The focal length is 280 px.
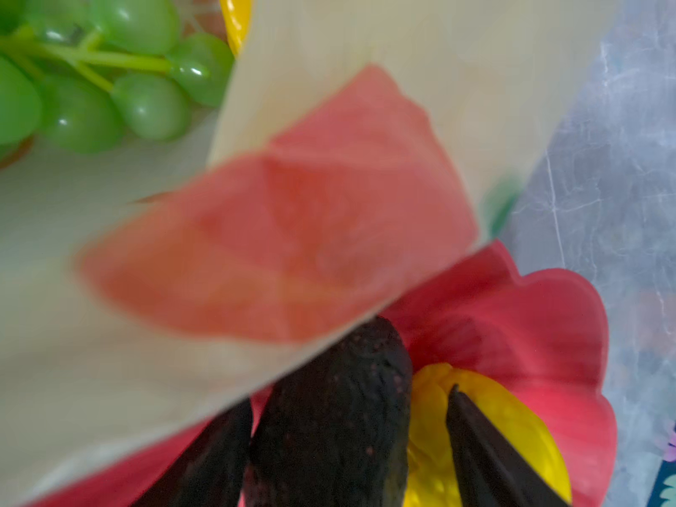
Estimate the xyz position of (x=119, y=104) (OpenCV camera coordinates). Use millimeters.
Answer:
(-59, -38, 78)

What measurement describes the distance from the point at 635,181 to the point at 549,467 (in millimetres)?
221

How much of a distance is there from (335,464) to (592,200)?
0.226 metres

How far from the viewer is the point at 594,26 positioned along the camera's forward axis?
0.528ft

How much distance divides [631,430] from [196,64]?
431mm

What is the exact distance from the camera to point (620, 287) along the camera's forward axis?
22.0cm

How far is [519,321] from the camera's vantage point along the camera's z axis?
0.127m

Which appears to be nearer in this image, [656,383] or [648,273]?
[648,273]

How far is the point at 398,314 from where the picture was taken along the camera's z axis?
0.128 m

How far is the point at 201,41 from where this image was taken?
8.2cm

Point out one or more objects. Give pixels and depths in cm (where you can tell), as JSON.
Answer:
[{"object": "dark avocado", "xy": [332, 417]}, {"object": "yellow lemon", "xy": [518, 420], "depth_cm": 10.1}, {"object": "red plate", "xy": [548, 334], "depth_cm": 12.8}]

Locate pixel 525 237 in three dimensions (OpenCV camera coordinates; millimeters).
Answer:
(115, -9, 169)

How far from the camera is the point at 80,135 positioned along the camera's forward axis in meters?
0.075

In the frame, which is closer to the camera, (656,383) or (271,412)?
(271,412)

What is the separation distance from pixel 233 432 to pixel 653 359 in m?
0.384

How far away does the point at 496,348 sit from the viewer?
14.2 cm

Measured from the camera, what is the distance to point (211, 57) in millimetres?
83

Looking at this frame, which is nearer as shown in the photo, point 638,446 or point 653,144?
point 653,144
